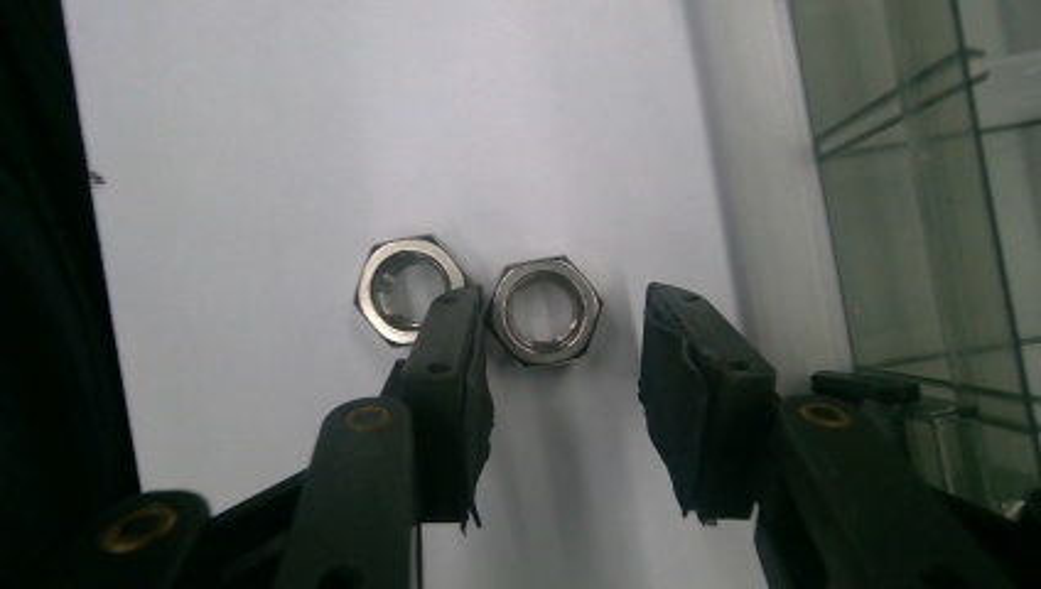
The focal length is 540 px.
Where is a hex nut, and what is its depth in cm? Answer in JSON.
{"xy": [536, 352], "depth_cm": 9.2}
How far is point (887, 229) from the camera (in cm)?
11.3
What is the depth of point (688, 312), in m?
0.082
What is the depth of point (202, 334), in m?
0.114
